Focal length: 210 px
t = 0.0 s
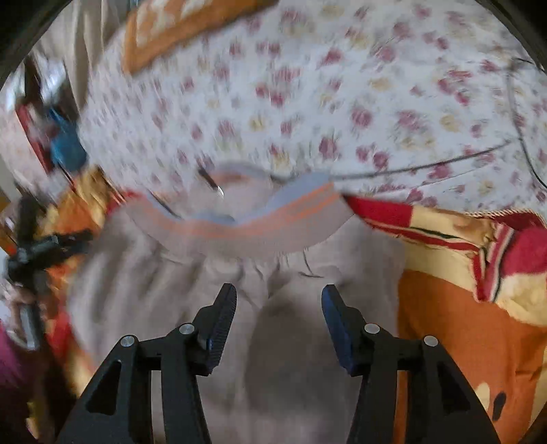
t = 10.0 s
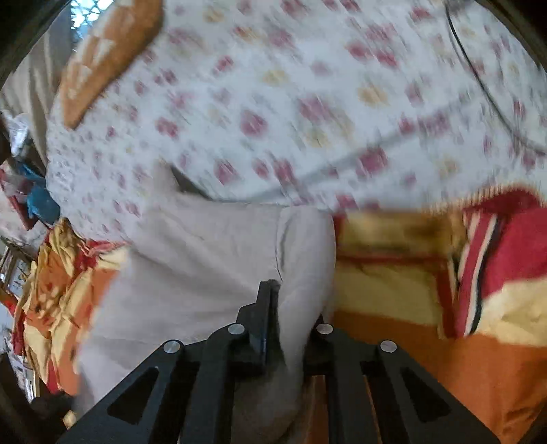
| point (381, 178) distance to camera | 18 cm. |
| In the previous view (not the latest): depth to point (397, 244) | 19 cm. |
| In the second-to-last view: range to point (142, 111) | 36 cm. |
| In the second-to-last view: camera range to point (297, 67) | 23 cm. |
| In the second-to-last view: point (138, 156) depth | 40 cm. |
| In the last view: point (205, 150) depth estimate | 22 cm. |
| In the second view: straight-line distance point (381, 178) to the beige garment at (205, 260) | 17 cm. |
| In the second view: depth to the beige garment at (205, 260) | 16 cm. |
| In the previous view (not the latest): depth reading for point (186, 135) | 33 cm. |
